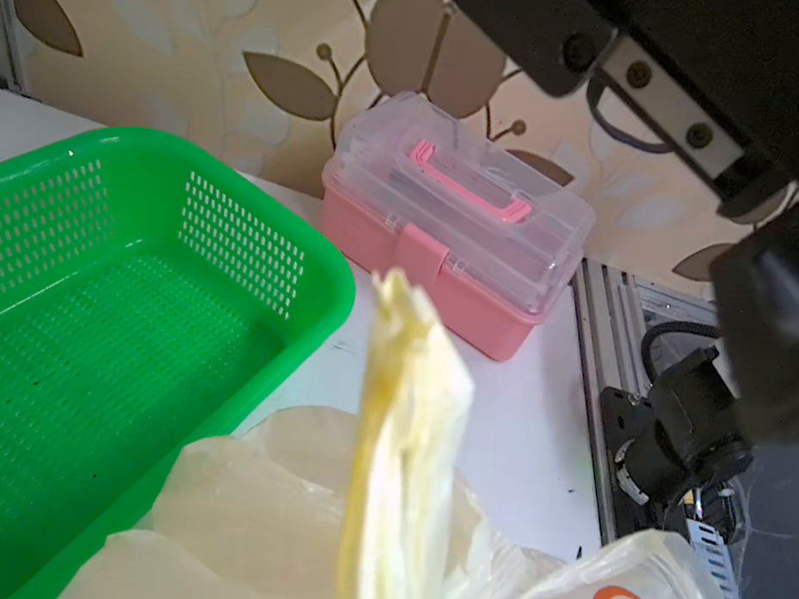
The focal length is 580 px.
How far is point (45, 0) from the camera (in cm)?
62.7
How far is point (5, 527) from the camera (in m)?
0.375
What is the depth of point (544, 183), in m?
0.592
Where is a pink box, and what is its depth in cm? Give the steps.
Location: (438, 206)
Endpoints: (338, 146), (559, 293)
Size in pixels = sqrt((559 - 338)**2 + (293 - 146)**2) = 265 px
Actual size ~ 25.6 cm
Depth = focal length * actual size / size in pixels = 580 * 25.6 / 265 = 56.0 cm
